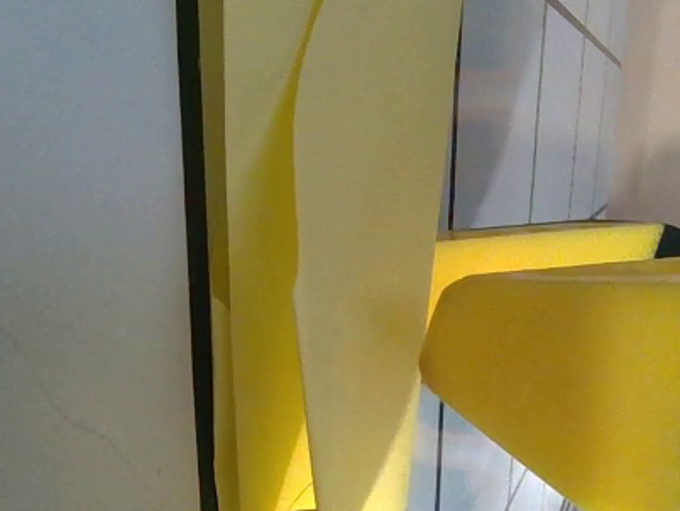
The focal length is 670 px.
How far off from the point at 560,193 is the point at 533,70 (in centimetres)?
9.1

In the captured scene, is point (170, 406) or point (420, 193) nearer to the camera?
point (170, 406)

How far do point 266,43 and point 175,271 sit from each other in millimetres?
30

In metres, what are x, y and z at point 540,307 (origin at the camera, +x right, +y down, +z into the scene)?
(0.024, 0.006, 0.082)

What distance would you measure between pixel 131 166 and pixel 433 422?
4.95 inches

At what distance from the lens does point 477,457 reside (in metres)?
0.223

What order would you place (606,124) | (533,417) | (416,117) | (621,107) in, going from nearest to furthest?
(533,417) < (416,117) < (606,124) < (621,107)

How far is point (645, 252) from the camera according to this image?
139mm

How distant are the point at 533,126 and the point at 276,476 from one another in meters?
0.187

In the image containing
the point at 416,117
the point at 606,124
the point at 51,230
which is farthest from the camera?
the point at 606,124

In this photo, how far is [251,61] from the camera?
0.081 m

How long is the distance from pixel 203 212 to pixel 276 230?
11 mm

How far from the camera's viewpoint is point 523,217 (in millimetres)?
248

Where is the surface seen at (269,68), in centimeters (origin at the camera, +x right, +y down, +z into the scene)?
(-0.9, -2.3, 8.3)

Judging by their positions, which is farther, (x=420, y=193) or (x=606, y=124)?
(x=606, y=124)

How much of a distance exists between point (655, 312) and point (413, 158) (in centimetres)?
5.1

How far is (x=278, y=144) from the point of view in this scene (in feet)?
0.282

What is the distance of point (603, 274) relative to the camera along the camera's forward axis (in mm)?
81

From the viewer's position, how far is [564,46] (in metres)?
0.285

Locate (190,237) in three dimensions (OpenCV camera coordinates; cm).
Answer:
(-1.8, -0.2, 7.9)

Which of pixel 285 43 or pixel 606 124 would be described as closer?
pixel 285 43

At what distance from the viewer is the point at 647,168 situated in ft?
1.828

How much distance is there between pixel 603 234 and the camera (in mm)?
134
